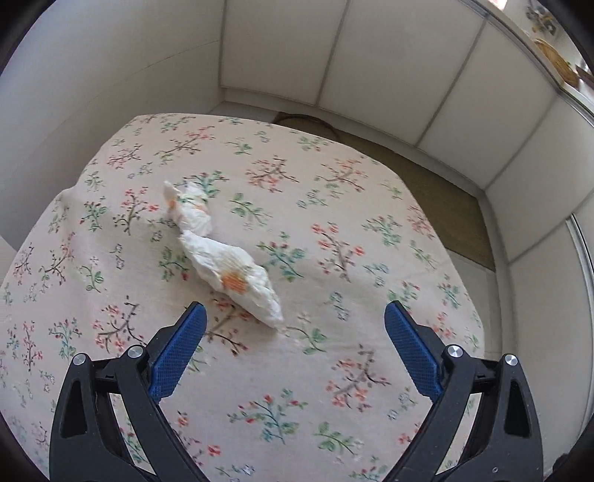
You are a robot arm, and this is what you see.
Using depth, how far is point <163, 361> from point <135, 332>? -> 0.118 metres
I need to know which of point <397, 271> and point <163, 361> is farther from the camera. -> point <397, 271>
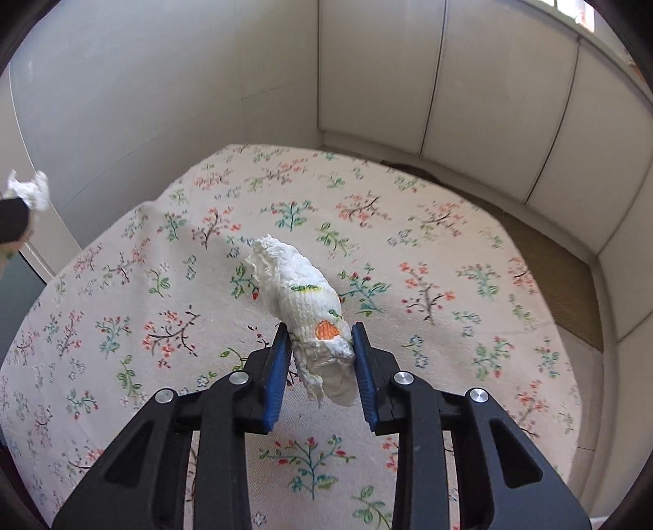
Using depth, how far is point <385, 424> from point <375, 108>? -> 0.863 metres
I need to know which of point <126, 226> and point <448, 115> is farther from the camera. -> point <448, 115>
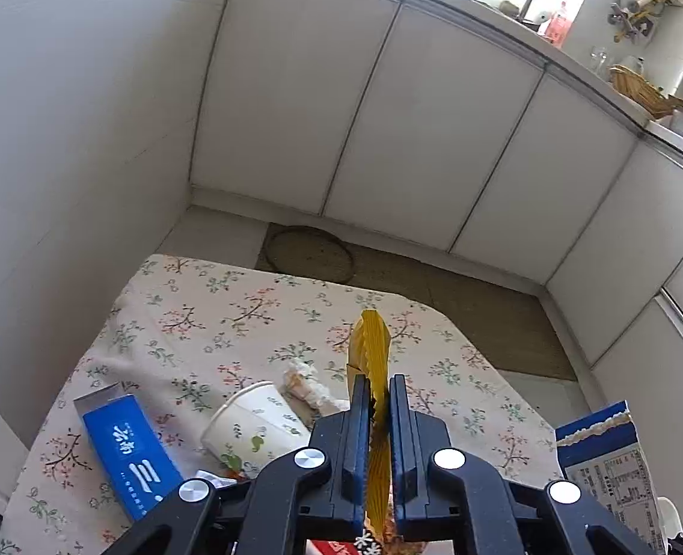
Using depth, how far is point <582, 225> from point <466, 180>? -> 0.447 metres
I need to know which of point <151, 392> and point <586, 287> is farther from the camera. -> point <586, 287>
